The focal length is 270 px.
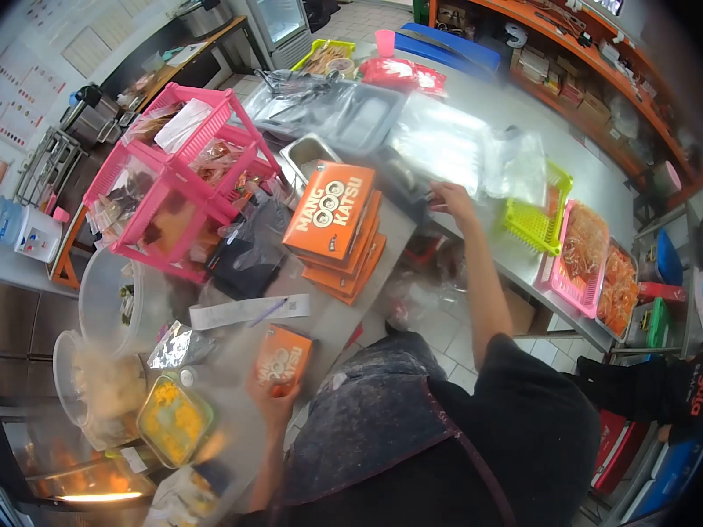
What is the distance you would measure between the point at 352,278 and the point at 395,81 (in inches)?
25.89

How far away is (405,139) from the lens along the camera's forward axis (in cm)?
70.8

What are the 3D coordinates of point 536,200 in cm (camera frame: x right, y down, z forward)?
(53.0, -18.3, 62.5)

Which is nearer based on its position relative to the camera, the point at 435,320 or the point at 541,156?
the point at 541,156

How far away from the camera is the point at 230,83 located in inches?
74.68

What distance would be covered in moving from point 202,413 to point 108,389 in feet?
0.99

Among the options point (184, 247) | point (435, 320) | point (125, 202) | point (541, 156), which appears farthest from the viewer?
point (435, 320)

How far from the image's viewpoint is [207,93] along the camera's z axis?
43.7 cm

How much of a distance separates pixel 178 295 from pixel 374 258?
49.3cm

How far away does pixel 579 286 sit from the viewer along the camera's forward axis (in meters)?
0.57

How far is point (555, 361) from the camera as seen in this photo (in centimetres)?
118.7

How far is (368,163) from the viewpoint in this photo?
25.77 inches

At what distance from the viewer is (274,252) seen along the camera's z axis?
2.129 feet

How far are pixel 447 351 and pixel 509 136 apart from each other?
3.403 feet

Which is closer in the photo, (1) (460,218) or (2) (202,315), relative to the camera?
(1) (460,218)

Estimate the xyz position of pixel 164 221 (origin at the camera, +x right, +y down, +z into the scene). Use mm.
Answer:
(-492, -116, 585)

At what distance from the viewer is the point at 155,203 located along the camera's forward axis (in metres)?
0.40

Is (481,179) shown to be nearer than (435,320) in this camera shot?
Yes

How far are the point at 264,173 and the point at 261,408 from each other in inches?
24.37

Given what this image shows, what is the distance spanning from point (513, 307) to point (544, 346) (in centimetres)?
54.4

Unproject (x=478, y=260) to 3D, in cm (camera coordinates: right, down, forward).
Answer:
(23.2, -0.6, 45.5)

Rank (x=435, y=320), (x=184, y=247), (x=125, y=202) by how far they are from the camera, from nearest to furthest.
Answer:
1. (x=125, y=202)
2. (x=184, y=247)
3. (x=435, y=320)

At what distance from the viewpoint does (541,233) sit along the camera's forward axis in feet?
2.05
